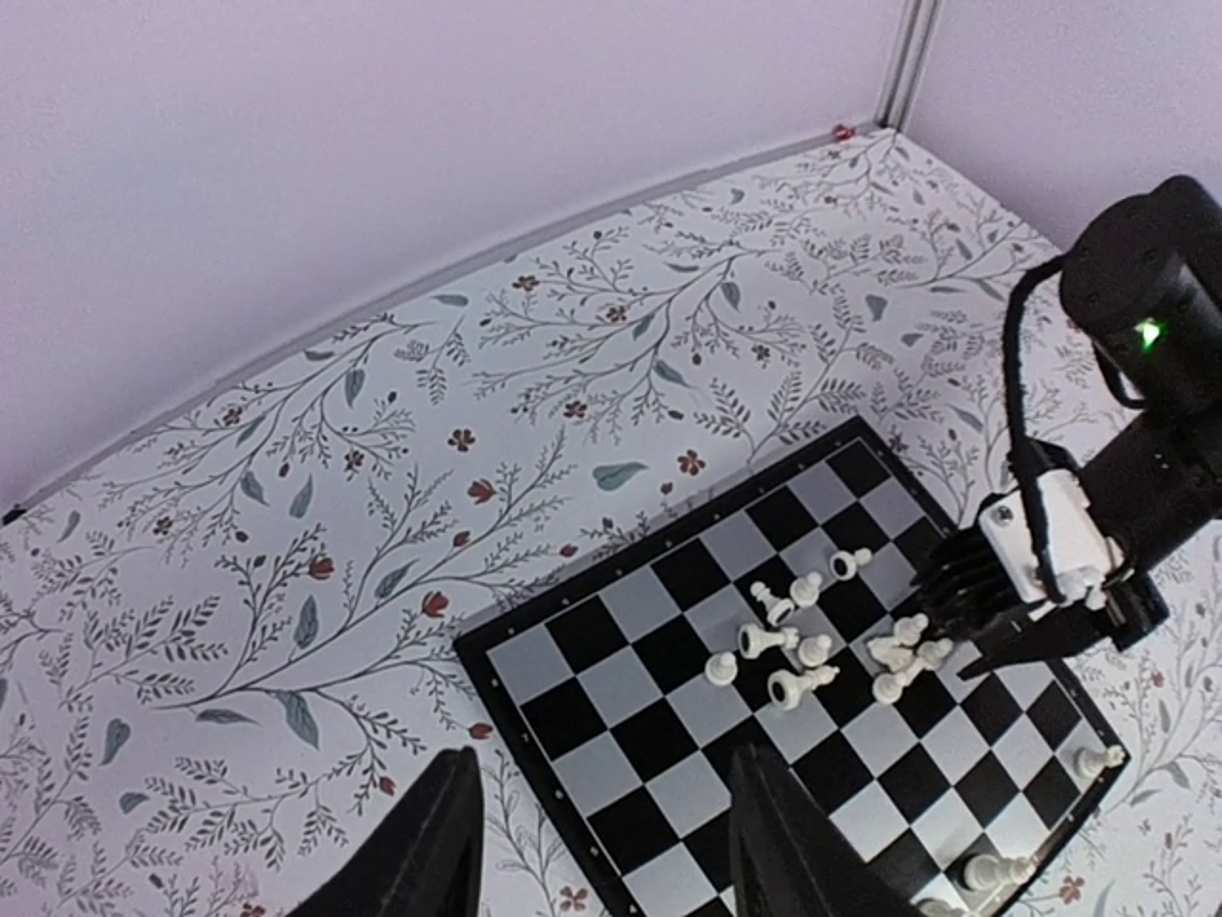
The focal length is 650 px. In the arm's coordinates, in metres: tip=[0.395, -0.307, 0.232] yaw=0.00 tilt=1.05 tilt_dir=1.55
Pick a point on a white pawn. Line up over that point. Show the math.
White pawn: at (1093, 763)
Going straight down, the gripper lands at: (595, 820)
Gap right in the image ≈ 0.275 m
Gap up in the image ≈ -0.006 m, after correcting for the viewing angle (in raw pixels, the point is above the landing spot)
Image right, in the arm's axes = (cos(yaw), sin(yaw)) = (cos(0.00), sin(0.00)) = (1.000, 0.000)
Image up, in the arm's axes = (-sin(yaw), cos(yaw)) = (0.000, 1.000)
Move = gap right × image right + gap up × image up = 0.275 × (1.000, 0.000) + (-0.006) × (0.000, 1.000) = (0.275, -0.006) m
Goal = tip + move = (0.395, -0.307) + (0.275, -0.006) = (0.670, -0.313) m
Length of the move = √(0.275² + (-0.006)²) = 0.275 m
Lined up before the move (within 0.02 m)? 0.275 ≥ 0.02, so no
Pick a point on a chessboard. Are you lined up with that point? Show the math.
Chessboard: at (621, 736)
Going straight down, the gripper lands at: (595, 820)
Gap right in the image ≈ 0.012 m
Gap up in the image ≈ 0.041 m
Image right, in the arm's axes = (cos(yaw), sin(yaw)) = (cos(0.00), sin(0.00)) = (1.000, 0.000)
Image up, in the arm's axes = (-sin(yaw), cos(yaw)) = (0.000, 1.000)
Move = gap right × image right + gap up × image up = 0.012 × (1.000, 0.000) + 0.041 × (0.000, 1.000) = (0.012, 0.041) m
Goal = tip + move = (0.395, -0.307) + (0.012, 0.041) = (0.407, -0.266) m
Length of the move = √(0.012² + 0.041²) = 0.043 m
Lined up (within 0.02 m)? 0.043 ≥ 0.02, so no
